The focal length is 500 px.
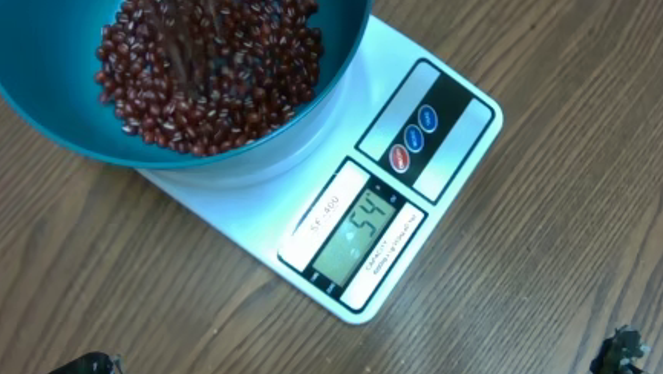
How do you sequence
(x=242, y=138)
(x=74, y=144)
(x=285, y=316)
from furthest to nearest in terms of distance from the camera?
(x=285, y=316)
(x=242, y=138)
(x=74, y=144)

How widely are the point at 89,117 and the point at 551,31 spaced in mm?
273

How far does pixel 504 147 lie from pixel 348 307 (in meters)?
0.134

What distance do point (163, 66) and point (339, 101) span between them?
0.093 m

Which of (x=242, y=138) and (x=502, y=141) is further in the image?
(x=502, y=141)

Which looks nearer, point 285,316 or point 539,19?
point 285,316

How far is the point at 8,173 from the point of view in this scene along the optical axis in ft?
0.998

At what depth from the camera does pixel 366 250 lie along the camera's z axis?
268mm

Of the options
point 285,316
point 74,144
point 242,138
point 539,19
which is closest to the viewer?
point 74,144

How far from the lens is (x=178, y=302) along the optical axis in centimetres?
28.3

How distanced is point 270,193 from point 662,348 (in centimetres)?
23.7

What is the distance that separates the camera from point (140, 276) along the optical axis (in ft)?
0.942

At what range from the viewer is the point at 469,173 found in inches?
10.94

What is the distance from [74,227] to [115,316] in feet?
0.189

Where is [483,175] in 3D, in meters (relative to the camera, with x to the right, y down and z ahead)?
(0.091, -0.007, 0.292)

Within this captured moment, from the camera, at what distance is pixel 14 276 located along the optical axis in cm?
29.0

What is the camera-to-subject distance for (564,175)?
0.953 feet

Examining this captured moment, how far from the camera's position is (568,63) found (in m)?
0.307

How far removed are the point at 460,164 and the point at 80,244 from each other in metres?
0.222

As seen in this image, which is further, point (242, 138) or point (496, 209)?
point (496, 209)

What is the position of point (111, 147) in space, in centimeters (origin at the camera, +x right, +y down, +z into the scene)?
(-10.0, -1.8, 23.3)

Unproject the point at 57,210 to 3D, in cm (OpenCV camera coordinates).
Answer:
(-15.9, 1.4, 29.8)

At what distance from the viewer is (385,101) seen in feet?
0.923
